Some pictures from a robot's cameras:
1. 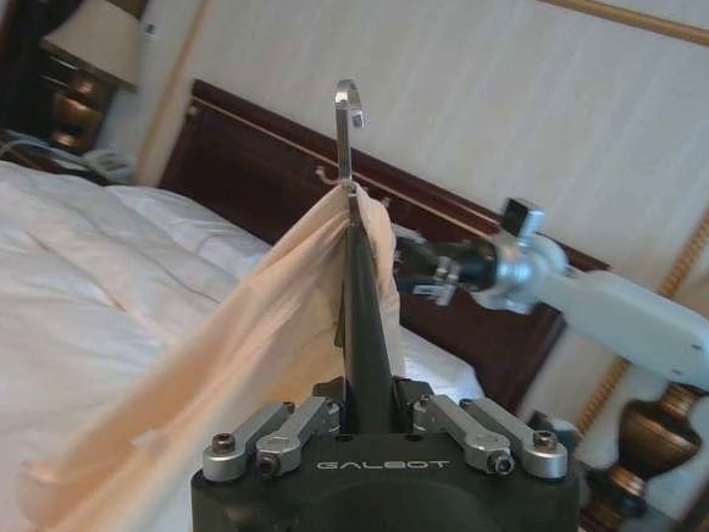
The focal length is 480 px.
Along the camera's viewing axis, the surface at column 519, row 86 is 1.79 m out.
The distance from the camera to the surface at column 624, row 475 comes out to 1.37 m.
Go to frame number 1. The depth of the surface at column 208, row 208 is 2.25 m.
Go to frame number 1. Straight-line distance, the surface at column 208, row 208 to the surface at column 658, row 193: 1.80 m.
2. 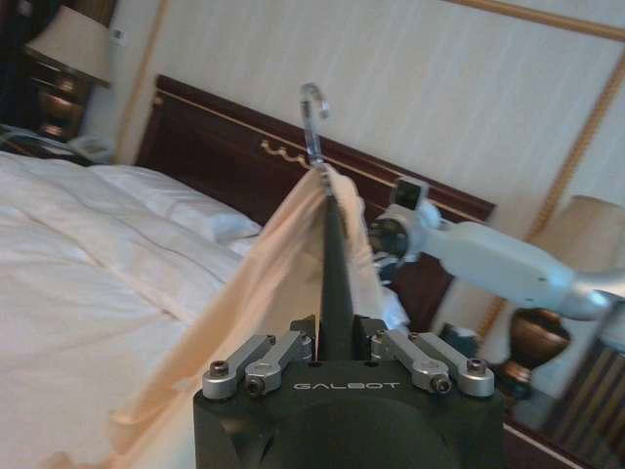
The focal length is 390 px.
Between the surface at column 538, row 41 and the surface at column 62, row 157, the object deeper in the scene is the surface at column 62, row 157.
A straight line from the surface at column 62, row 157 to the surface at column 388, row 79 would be 1.71 m long.
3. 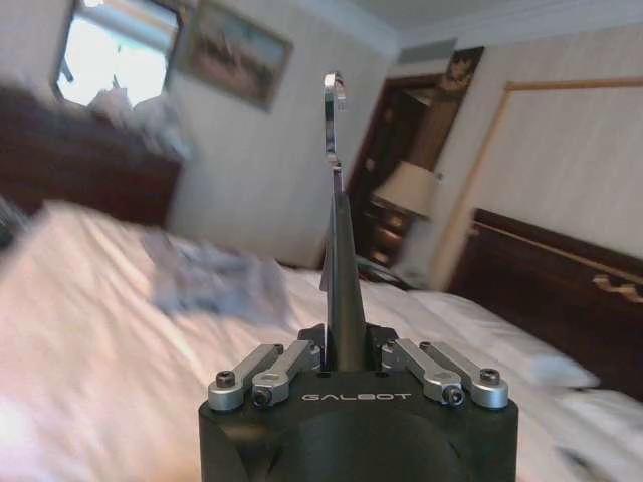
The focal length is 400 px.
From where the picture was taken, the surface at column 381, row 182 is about 3.82 m away.
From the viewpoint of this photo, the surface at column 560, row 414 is 1.09 m away.
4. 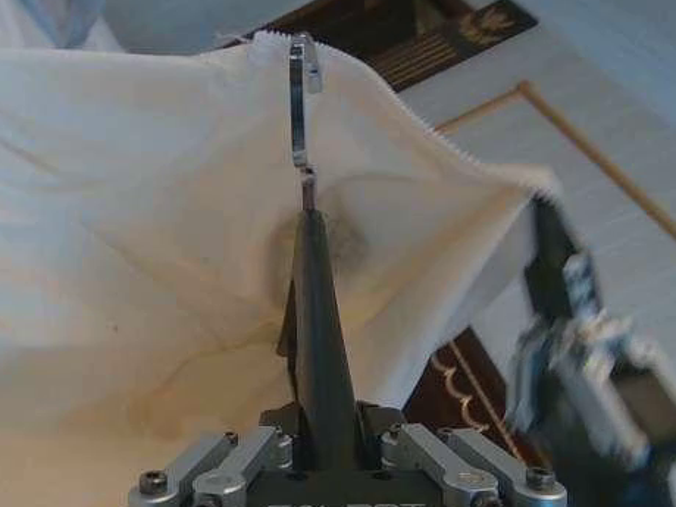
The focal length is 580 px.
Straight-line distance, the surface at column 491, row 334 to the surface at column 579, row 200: 0.68 m.
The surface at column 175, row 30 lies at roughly 3.53 m from the camera.
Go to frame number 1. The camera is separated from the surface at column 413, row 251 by 0.56 m.
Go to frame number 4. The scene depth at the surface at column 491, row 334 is 1.98 m.
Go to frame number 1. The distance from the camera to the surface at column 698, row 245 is 1.53 m.
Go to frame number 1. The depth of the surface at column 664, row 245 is 1.57 m.
